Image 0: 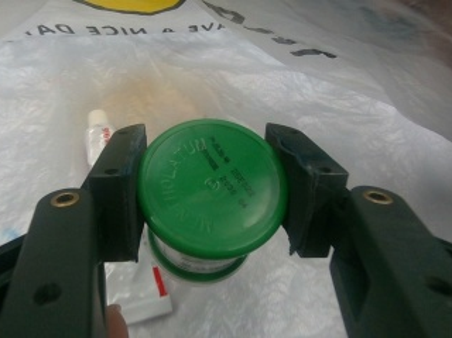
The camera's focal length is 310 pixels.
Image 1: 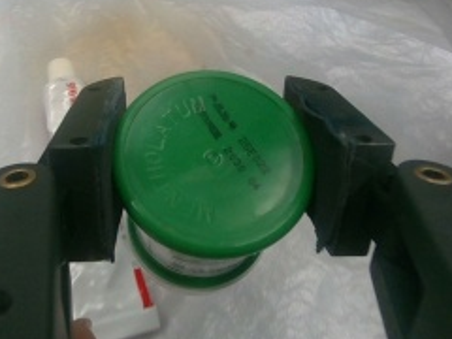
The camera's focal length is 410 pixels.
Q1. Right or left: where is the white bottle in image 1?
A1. left

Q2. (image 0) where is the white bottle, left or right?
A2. left

